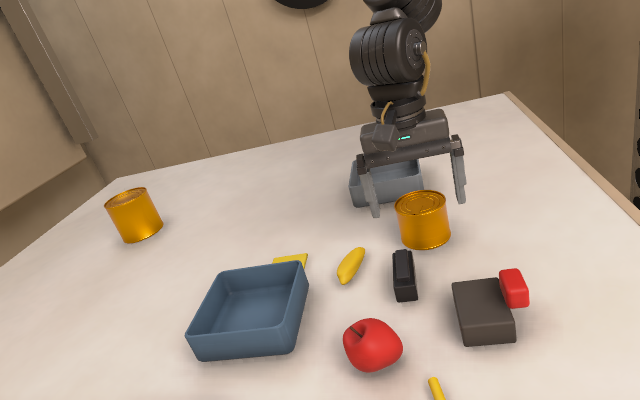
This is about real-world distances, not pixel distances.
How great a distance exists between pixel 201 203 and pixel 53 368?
475 millimetres

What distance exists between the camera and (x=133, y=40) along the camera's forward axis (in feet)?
5.717

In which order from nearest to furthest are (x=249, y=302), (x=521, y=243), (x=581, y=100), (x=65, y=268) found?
(x=521, y=243) < (x=249, y=302) < (x=65, y=268) < (x=581, y=100)

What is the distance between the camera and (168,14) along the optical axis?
5.495 ft

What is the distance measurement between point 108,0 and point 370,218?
1577 millimetres

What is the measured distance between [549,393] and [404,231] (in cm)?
27.9

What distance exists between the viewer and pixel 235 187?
1.029 meters

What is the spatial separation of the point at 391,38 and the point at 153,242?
64.7cm

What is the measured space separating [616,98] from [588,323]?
1.555 m

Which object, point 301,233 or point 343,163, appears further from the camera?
point 343,163

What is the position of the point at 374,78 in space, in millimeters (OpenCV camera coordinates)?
(66, -147, 505)

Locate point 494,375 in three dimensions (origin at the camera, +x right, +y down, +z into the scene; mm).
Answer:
(166, 167, 398)

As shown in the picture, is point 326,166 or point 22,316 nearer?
point 22,316

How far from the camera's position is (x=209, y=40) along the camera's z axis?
1.702 m

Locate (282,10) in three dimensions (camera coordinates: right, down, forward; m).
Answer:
(-0.145, -0.730, 1.613)

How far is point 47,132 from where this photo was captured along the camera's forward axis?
151.7 cm

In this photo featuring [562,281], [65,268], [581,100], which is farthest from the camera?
[581,100]

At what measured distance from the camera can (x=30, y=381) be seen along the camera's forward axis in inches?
22.70

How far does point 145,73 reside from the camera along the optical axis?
180.3 cm

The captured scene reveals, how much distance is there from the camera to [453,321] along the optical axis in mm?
470

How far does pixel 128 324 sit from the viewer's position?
63.4 cm

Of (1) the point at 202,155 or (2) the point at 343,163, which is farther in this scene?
(1) the point at 202,155

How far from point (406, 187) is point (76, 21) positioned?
1696 millimetres
